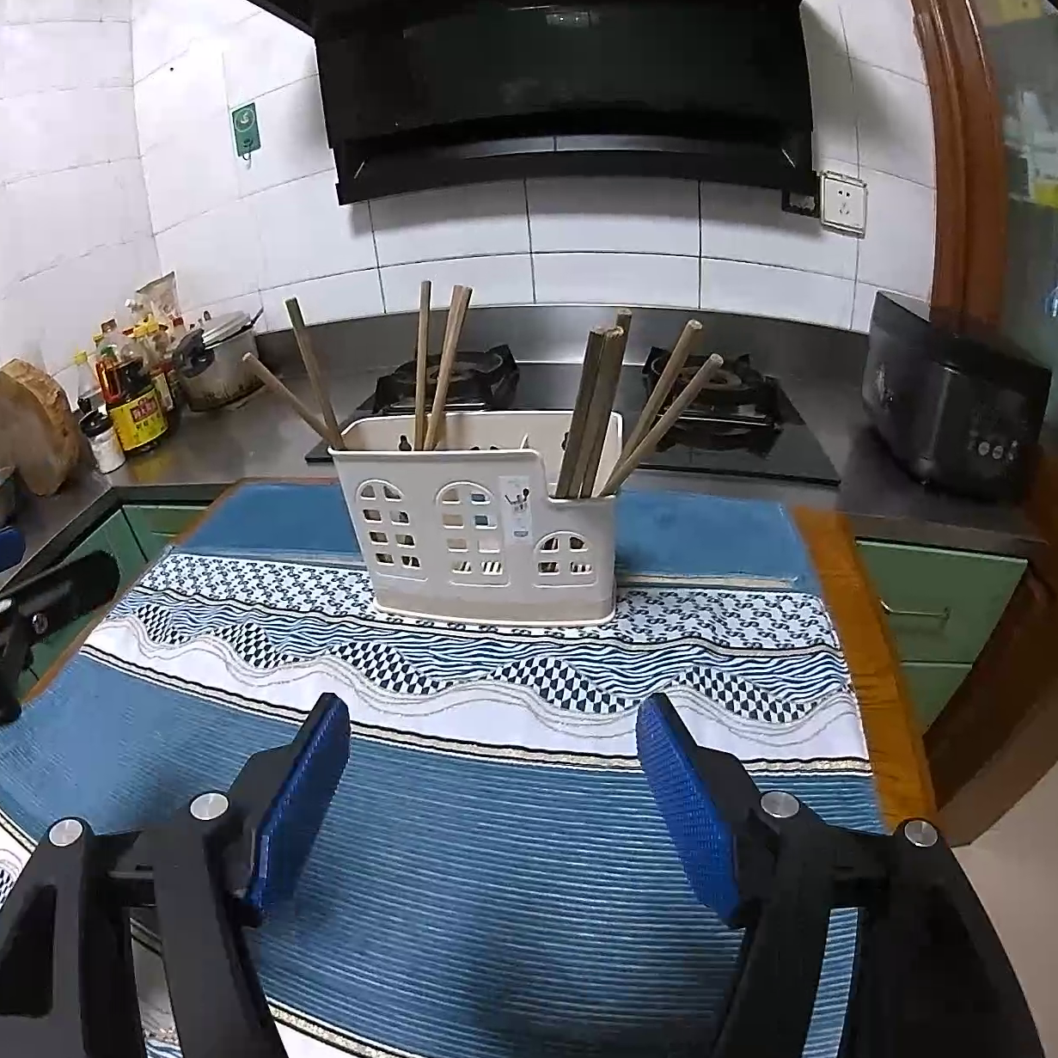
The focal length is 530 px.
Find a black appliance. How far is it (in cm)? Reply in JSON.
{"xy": [922, 384], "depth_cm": 48.8}
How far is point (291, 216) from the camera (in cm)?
93.0
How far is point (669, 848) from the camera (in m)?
0.246
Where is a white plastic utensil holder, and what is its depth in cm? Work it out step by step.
Location: (464, 535)
Endpoints: (351, 518), (614, 518)
Apparent span = 614 - 351 = 263 px
Physical span ≈ 18.5 cm
Depth = focal length * physical span / apparent span = 530 * 18.5 / 263 = 37.3 cm
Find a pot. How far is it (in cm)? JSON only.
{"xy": [216, 376], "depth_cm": 99.7}
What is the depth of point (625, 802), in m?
0.272
